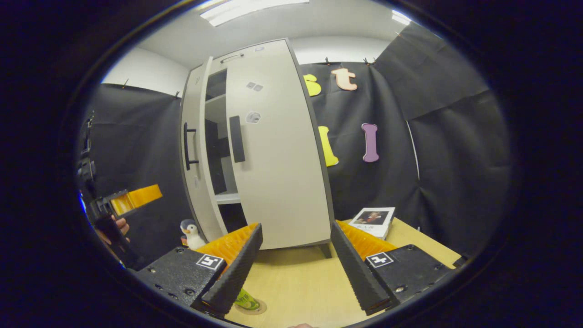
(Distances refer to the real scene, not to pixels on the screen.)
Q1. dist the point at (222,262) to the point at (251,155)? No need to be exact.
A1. 0.33 metres

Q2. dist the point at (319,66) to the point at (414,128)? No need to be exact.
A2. 0.84 metres

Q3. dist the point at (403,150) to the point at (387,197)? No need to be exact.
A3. 0.39 metres

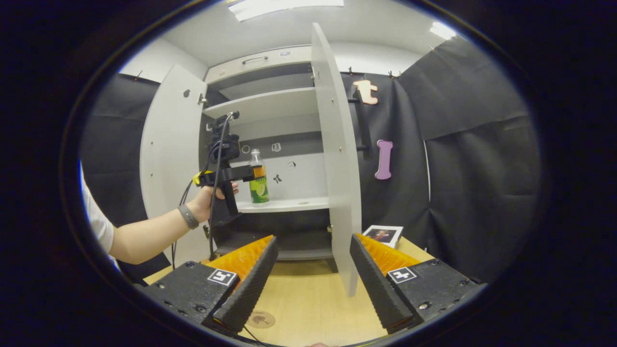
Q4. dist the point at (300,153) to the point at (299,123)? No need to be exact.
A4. 0.17 metres

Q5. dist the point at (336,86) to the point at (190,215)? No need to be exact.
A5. 0.38 metres

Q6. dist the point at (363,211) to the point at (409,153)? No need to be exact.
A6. 0.56 metres

